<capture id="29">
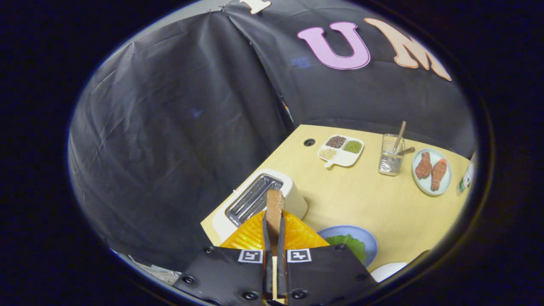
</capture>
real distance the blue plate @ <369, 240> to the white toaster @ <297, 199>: 22.2 centimeters
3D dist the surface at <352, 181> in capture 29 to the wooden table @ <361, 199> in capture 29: 7.9 centimeters
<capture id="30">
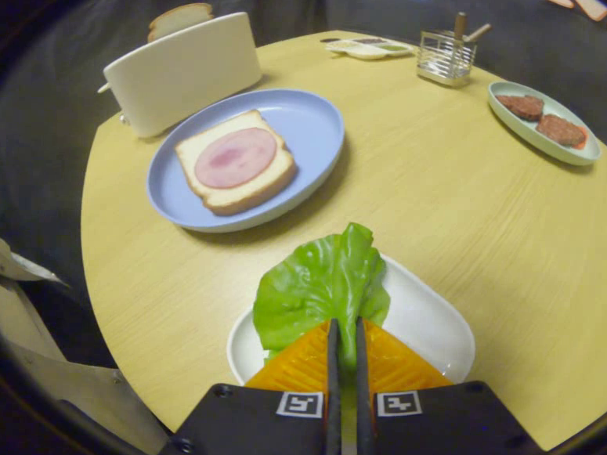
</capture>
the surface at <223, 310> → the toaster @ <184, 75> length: 33.6 centimeters
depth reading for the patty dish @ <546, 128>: 20.1 centimeters
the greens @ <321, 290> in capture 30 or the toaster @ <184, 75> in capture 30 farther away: The toaster
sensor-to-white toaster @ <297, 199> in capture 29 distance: 30.8 centimeters
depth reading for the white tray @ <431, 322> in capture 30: 14.5 centimeters
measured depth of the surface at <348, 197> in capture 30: 22.3 centimeters
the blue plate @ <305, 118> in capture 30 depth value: 26.5 centimeters
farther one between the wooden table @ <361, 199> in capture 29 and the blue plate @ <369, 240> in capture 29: The wooden table
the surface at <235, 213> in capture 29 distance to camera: 26.6 centimeters
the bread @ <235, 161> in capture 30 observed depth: 23.3 centimeters
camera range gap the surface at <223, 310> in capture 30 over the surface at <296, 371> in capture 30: 9.3 centimeters
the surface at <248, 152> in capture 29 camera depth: 75.2 centimeters
